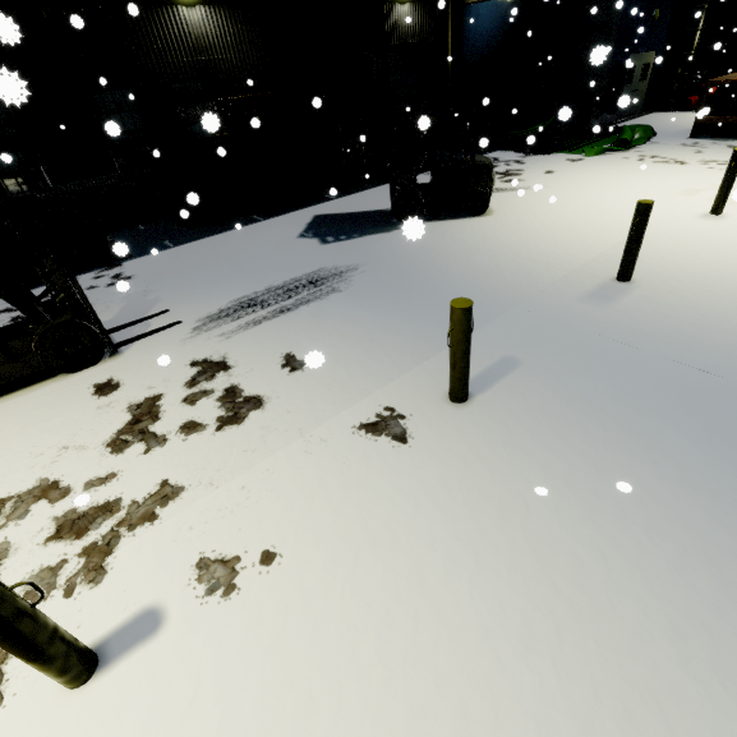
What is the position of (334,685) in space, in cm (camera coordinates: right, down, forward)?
(-21, 194, 245)

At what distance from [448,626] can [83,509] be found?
11.6 feet

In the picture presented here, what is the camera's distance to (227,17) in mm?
14605

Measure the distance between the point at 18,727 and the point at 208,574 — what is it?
1.25 m

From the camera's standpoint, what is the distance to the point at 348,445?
13.3 ft

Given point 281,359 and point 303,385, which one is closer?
point 303,385

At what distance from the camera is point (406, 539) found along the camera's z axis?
316 cm

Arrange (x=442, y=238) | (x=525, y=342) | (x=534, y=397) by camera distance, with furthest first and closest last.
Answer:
(x=442, y=238) > (x=525, y=342) > (x=534, y=397)

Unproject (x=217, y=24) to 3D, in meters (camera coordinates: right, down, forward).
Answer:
(-5.12, -11.72, 14.51)

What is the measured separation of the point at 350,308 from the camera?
22.3 ft

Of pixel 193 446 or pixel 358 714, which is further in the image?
pixel 193 446

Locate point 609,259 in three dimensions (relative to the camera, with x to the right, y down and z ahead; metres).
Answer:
(4.15, -1.86, 6.92)

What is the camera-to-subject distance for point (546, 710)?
2212 mm

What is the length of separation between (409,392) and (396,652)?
2.59 metres

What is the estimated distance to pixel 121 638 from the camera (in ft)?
9.25

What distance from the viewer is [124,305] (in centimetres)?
788

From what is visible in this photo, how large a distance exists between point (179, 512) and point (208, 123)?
12.9 ft

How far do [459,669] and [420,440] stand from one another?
1950 millimetres

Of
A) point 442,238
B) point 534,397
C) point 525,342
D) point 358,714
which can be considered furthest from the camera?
point 442,238

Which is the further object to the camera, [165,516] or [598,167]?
[598,167]

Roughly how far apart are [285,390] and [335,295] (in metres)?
2.64

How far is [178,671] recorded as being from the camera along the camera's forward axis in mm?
2615

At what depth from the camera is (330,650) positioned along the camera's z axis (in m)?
2.60
